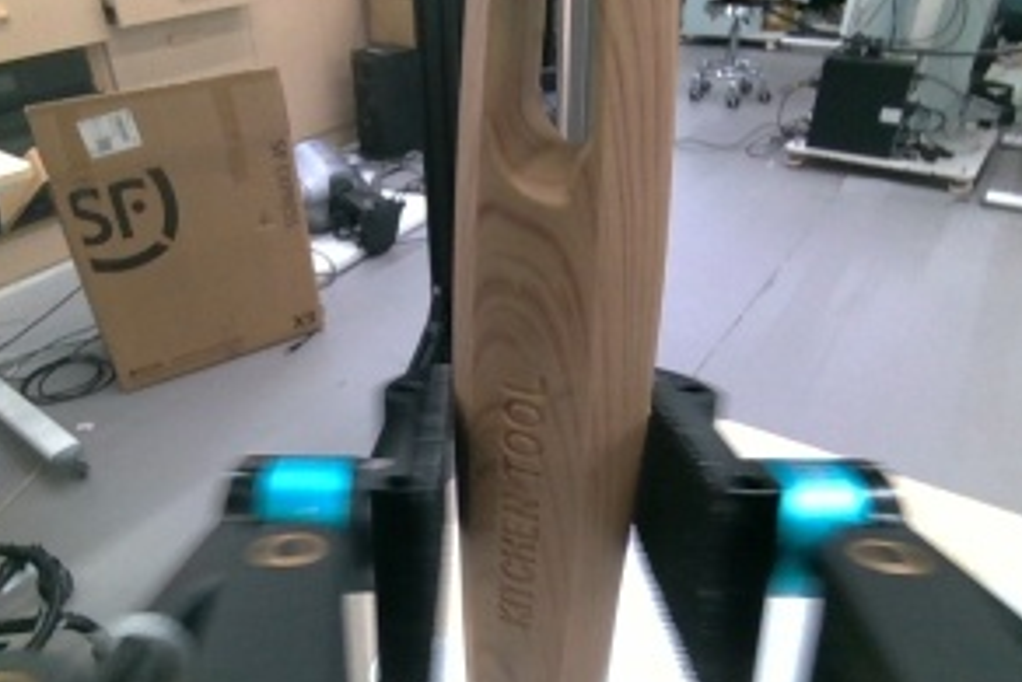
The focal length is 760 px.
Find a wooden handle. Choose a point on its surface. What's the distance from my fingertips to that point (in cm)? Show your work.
Where the fingertips would meet: pixel (534, 445), depth ≈ 11.4 cm
Wooden handle: pixel (565, 204), depth ≈ 8.4 cm
Forward = object depth - fingertip depth = 8.4 - 11.4 = -3.0 cm
Right of the fingertips ≈ 0.1 cm
Down from the fingertips ≈ -2.9 cm
Straight-line distance = √(forward² + right² + down²) = √((-3.0)² + 0.1² + (-2.9)²) = 4.2 cm
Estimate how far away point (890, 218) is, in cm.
252.2
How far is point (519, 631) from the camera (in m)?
0.115
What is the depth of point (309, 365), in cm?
189.1
